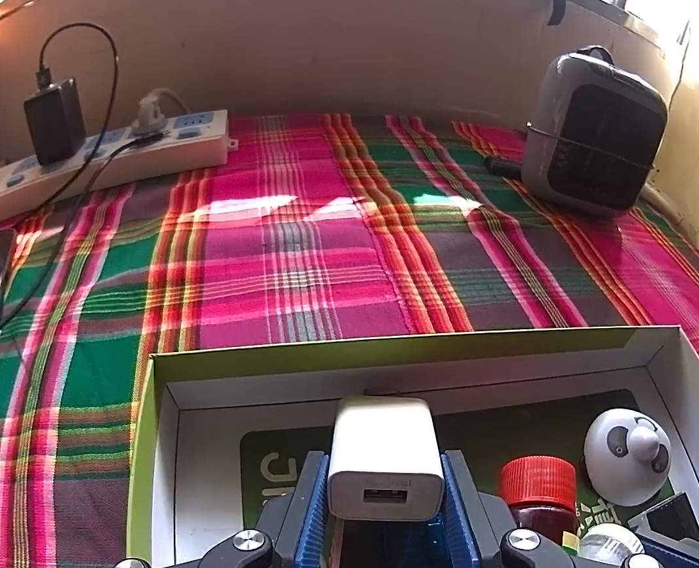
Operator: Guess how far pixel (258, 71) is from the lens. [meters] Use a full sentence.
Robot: In camera coordinates, pixel (258, 71) has a depth of 0.393 meters.
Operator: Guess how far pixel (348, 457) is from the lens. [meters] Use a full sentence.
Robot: In camera coordinates, pixel (348, 457) has a depth of 0.105 meters.
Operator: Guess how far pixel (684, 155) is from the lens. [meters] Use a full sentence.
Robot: In camera coordinates, pixel (684, 155) has a depth of 0.415 meters.
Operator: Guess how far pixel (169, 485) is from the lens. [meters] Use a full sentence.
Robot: In camera coordinates, pixel (169, 485) has a depth of 0.116 meters.
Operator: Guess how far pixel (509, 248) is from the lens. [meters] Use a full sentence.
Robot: In camera coordinates, pixel (509, 248) has a depth of 0.250 meters.
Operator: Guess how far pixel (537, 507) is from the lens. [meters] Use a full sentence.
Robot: In camera coordinates, pixel (537, 507) has a depth of 0.098 meters.
